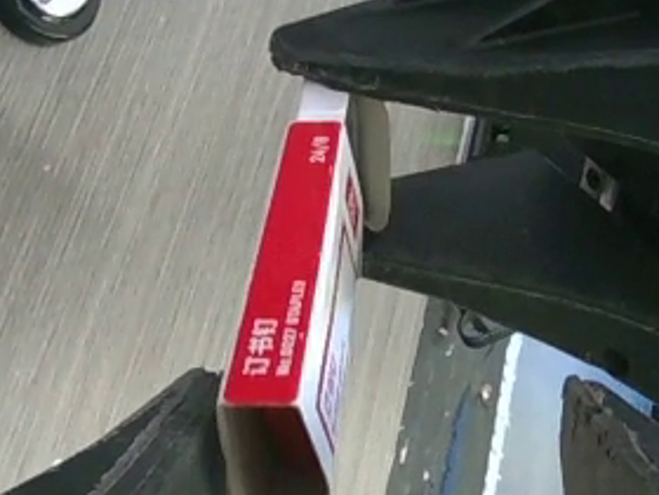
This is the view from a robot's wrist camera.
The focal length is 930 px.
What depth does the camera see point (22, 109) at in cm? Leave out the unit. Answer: 25.4
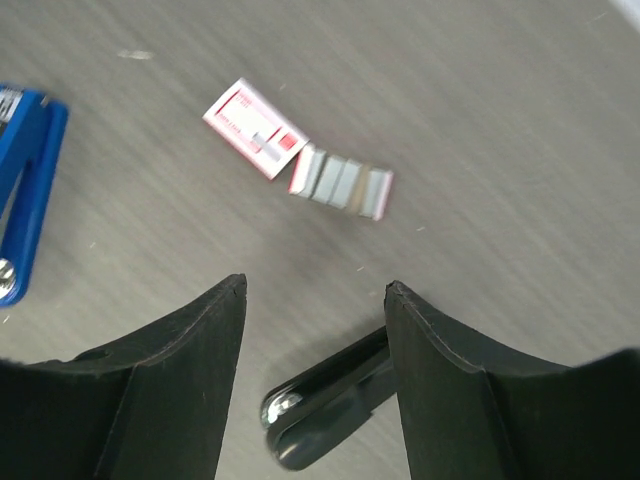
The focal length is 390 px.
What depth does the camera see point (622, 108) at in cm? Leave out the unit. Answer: 33.4
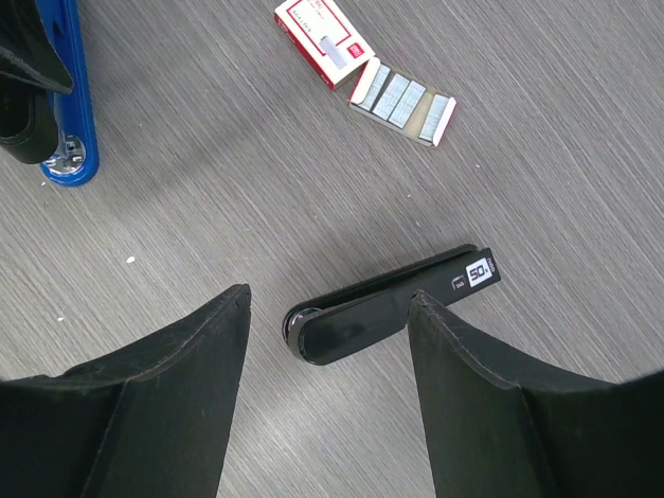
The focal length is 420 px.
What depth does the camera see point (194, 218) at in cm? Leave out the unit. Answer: 29.4
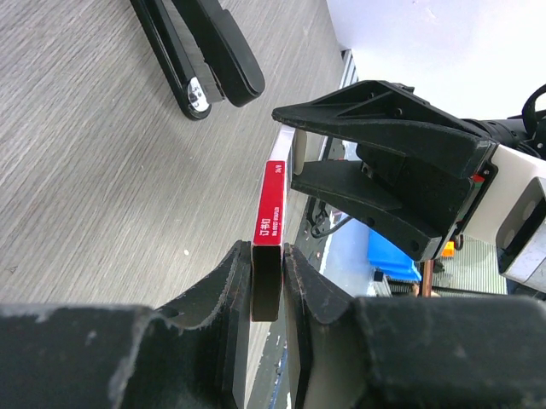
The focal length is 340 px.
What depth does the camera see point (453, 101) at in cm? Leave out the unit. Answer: 75.9
